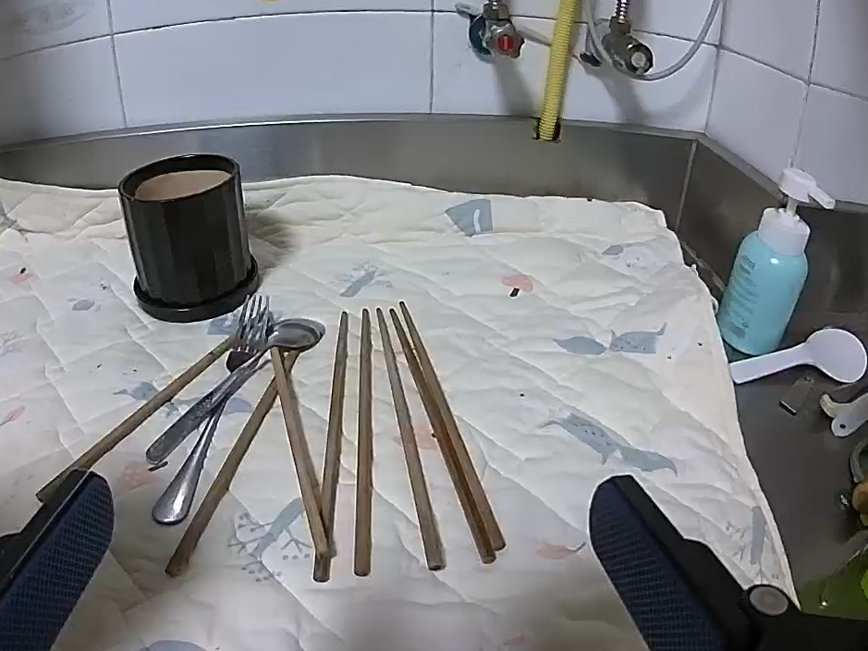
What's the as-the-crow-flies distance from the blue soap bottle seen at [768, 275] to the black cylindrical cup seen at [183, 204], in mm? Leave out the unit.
472
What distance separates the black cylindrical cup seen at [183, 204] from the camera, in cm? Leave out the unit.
40.9
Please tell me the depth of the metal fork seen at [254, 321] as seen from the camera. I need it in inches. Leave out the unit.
18.0
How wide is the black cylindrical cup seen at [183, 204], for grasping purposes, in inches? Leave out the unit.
3.8
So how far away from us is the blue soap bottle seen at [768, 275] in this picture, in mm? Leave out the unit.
370
